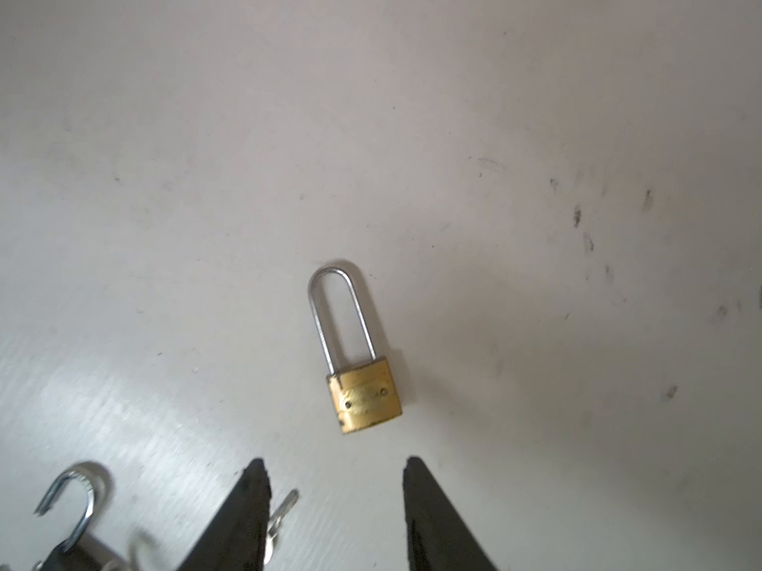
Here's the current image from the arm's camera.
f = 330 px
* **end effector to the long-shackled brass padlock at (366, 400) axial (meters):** 0.05
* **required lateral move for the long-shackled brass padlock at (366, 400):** right
